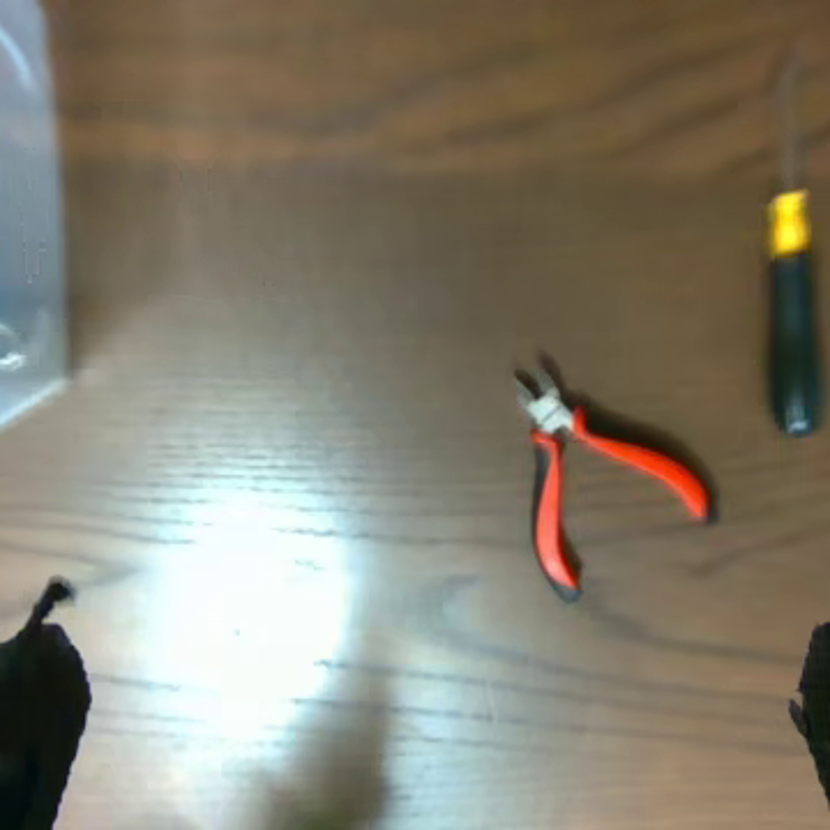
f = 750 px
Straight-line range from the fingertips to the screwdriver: 260 millimeters.
